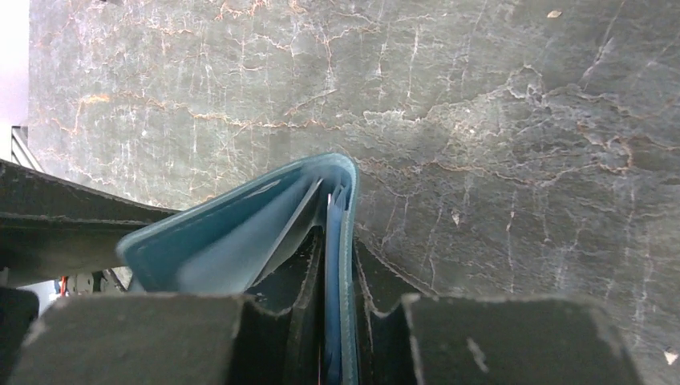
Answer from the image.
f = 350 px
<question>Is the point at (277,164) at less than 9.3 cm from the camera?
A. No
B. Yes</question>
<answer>A</answer>
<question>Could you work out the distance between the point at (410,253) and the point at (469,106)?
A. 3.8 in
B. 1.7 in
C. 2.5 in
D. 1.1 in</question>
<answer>C</answer>
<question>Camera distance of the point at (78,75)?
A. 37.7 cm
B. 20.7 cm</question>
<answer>A</answer>
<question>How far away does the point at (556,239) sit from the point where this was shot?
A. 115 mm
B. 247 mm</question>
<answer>A</answer>
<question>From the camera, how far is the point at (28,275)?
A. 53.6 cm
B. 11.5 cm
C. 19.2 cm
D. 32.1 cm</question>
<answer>B</answer>
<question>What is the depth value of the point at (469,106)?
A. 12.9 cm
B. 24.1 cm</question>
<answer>A</answer>
